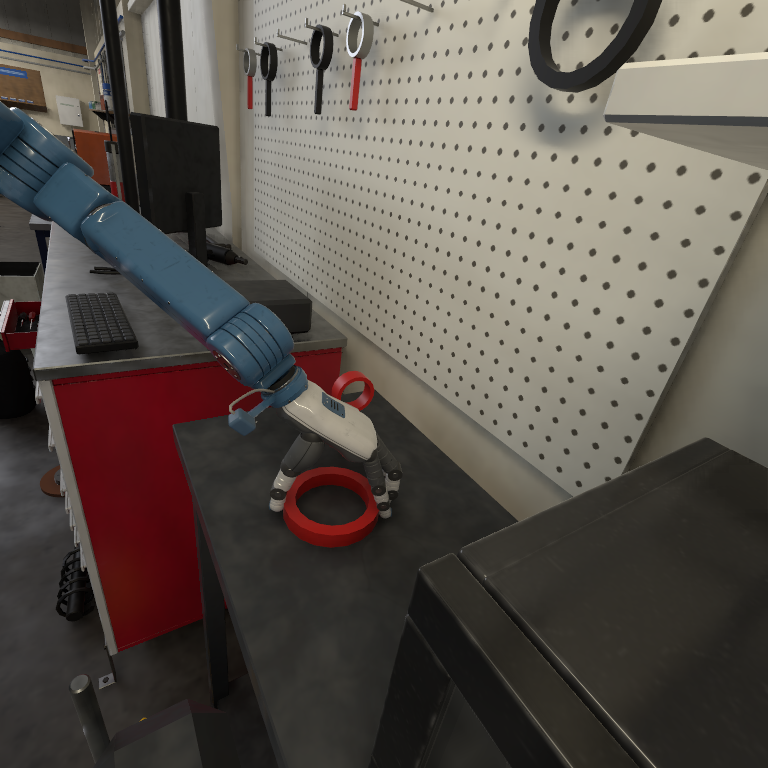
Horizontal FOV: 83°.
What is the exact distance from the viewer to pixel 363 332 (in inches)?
47.99

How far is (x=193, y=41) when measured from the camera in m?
2.368

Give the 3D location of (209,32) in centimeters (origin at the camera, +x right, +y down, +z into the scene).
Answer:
(-71.7, -144.4, 178.6)

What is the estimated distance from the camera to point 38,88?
7.925 meters

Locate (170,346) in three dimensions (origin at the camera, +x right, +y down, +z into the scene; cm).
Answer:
(-51.1, -9.0, 103.9)

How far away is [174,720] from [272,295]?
91.2 cm

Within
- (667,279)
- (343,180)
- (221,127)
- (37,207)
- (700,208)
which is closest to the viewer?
(700,208)

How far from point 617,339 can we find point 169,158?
3.919ft

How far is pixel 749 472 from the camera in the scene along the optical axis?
0.399 meters

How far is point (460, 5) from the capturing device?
2.511 feet

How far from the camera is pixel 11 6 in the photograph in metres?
7.421

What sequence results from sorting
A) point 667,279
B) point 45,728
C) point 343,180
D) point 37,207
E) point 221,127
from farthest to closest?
1. point 221,127
2. point 45,728
3. point 343,180
4. point 37,207
5. point 667,279

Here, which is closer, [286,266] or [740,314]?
[740,314]

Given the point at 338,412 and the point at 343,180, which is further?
the point at 343,180

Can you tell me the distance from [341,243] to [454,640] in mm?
1164

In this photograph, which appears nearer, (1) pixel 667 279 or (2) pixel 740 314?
(2) pixel 740 314

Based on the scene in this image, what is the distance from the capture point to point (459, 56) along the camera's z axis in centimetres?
78.4

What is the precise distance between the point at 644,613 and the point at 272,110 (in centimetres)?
177.5

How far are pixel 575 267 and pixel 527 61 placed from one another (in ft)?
1.084

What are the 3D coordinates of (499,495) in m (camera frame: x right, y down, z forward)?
(0.237, 0.229, 0.891)

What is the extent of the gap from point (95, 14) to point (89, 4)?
2.144ft

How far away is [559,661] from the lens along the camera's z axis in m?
0.218

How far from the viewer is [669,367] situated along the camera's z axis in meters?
0.564
